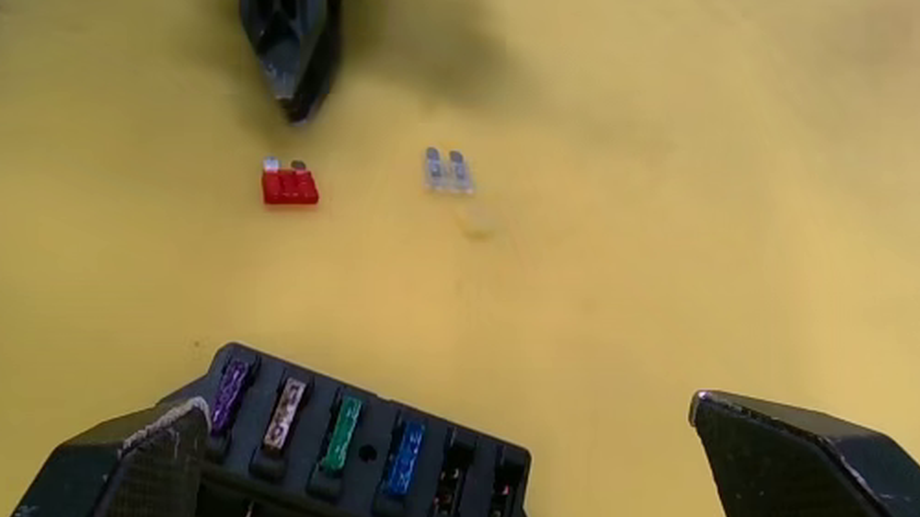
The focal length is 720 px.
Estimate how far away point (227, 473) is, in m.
0.178
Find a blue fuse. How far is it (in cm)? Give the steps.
Pixel: (402, 464)
Edge pixels: (392, 495), (417, 422)
Span in the image = √((417 − 392)² + (495 − 422)²) = 77 px
True span ≈ 2.1 cm
Depth = focal length × true span ÷ span in the image = 720 × 2.1 ÷ 77 = 19.6 cm
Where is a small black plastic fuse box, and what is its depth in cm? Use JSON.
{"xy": [345, 479], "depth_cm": 18.5}
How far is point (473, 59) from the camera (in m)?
0.297
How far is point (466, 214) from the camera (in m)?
0.261
